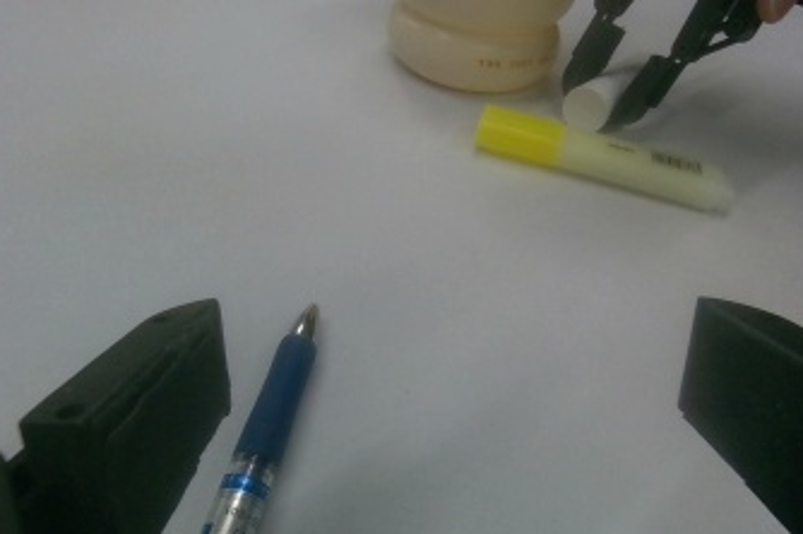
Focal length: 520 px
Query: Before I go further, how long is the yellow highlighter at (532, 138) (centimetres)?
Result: Approximately 11.9 cm
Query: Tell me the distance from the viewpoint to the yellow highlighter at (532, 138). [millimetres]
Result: Approximately 245 mm
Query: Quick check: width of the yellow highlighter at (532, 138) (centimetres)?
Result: Approximately 2.0 cm
